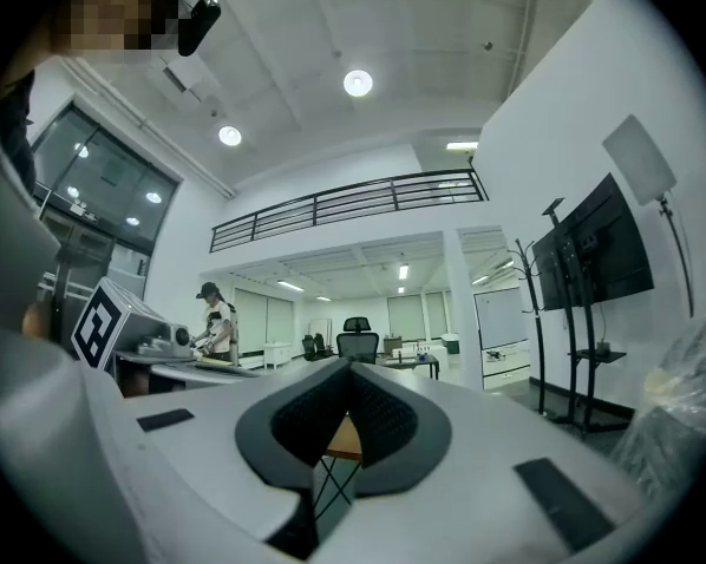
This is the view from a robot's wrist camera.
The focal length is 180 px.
### Work out how far point (464, 322) is from the camera's viewpoint.
2.10 metres

### Work out how far point (292, 151) is from the camera's viewpoint.
3.54 metres

### Work out how far point (436, 328) is from the camera's viewpoint.
5.85 metres

### Work out how far point (398, 204) is from the camera's viewpoint.
2.88 metres

